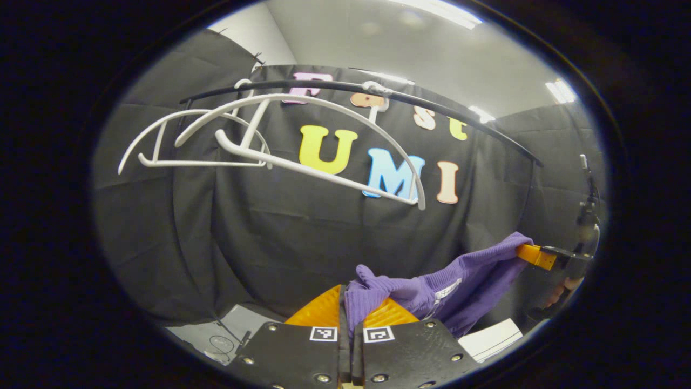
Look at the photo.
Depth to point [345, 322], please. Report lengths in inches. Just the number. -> 3
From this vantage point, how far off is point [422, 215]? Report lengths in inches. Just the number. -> 36
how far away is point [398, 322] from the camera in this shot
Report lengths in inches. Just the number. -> 3
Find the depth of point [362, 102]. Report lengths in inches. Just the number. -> 36
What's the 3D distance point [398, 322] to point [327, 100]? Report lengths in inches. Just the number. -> 44
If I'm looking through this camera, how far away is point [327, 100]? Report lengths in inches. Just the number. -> 36
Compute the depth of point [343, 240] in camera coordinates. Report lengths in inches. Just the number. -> 35
